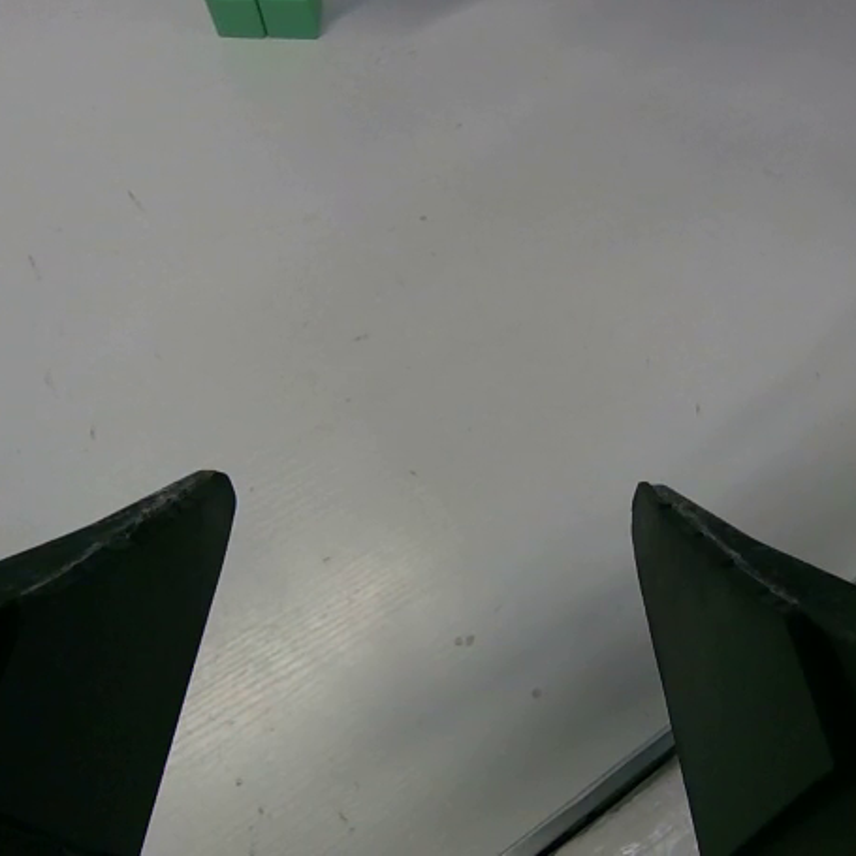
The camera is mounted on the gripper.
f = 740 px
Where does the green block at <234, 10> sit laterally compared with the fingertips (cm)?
left 12.5

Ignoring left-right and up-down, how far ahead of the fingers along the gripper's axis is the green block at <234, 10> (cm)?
36.1

